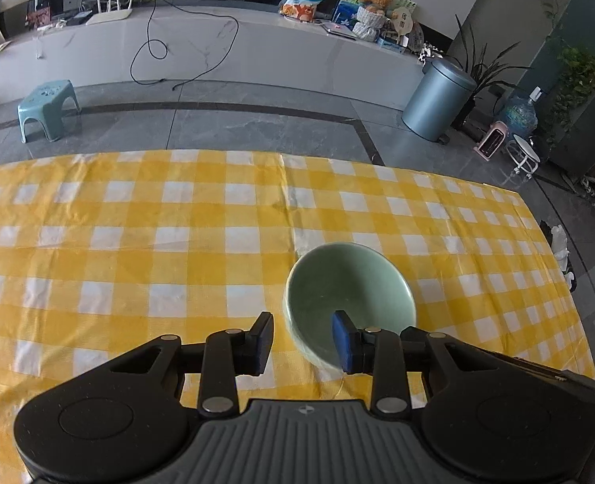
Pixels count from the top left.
Measured from the camera, the farther of pixel (386, 214) and pixel (416, 25) is pixel (416, 25).
Measured from the camera, the farther of pixel (366, 72) and pixel (214, 178) is pixel (366, 72).
Measured from the camera, the farther of pixel (511, 148) and pixel (262, 382) is pixel (511, 148).
Measured from the camera, pixel (454, 193) is 0.39 m away.
